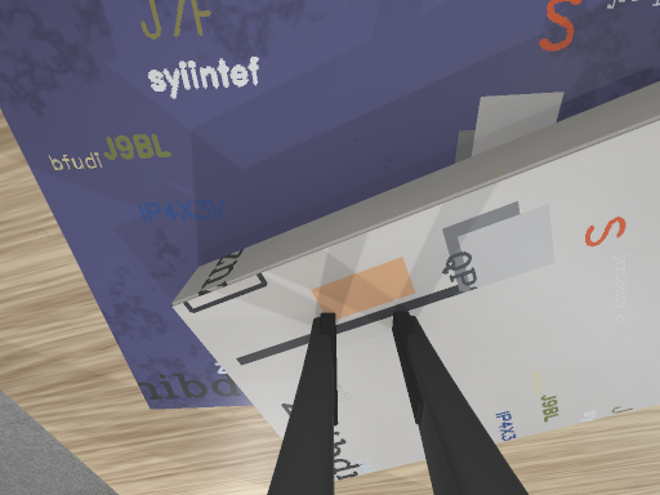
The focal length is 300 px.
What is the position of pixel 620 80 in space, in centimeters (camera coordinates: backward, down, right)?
(-9.8, -5.4, 9.4)

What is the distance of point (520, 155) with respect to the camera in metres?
0.09

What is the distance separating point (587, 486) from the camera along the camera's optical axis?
0.695ft

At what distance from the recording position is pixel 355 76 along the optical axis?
9.7 cm

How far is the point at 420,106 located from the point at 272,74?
4.9 centimetres

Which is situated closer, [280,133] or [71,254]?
[280,133]

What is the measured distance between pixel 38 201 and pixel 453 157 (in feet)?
0.51

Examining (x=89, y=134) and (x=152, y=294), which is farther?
(x=152, y=294)

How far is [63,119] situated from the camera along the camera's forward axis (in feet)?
0.34

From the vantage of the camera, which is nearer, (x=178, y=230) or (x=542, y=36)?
(x=542, y=36)

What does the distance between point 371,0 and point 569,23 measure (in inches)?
2.36

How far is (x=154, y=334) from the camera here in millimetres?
145

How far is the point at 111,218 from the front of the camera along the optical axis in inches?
4.66

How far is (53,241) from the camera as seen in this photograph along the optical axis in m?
0.12

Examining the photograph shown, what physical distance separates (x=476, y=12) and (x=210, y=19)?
0.259 feet

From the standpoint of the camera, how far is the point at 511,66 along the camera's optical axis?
96mm

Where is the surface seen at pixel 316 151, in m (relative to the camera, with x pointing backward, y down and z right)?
(-0.107, -0.034, -0.005)

